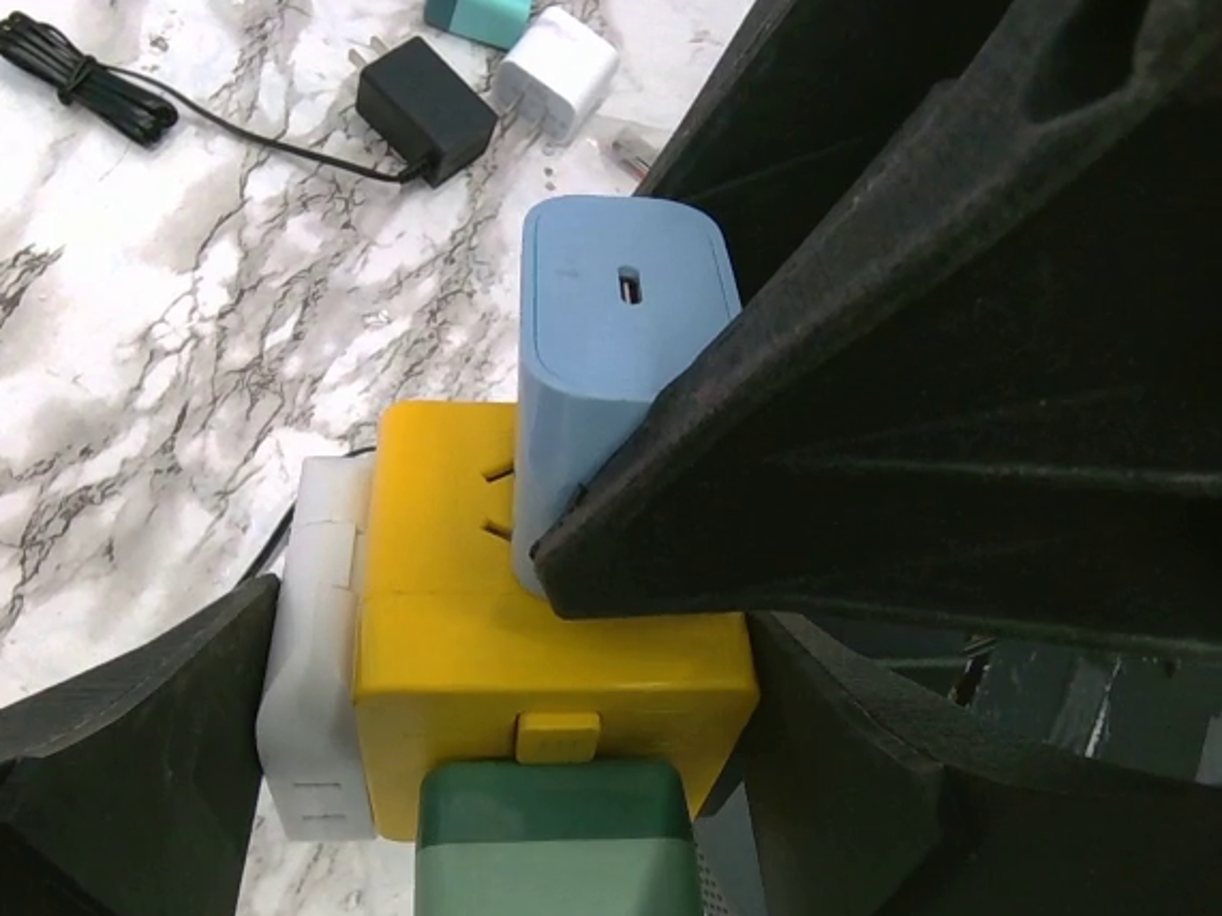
Query: Distance, the white adapter @ 553,78 to the teal plug @ 478,5 in millimeters? Reply in plain English.
Result: Roughly 49 millimetres.
Query: the depth at the teal plug @ 478,5 in millimeters? Reply in plain English.
Result: Somewhere near 367 millimetres.
Query: What width must the gripper clear to close on the black charger @ 416,101 in millimeters? Reply in plain English.
Result: 54 millimetres, roughly.
Query: Give me the width of the white adapter @ 553,78, please. Answer in millimeters. Reply in plain English.
Result: It measures about 43 millimetres.
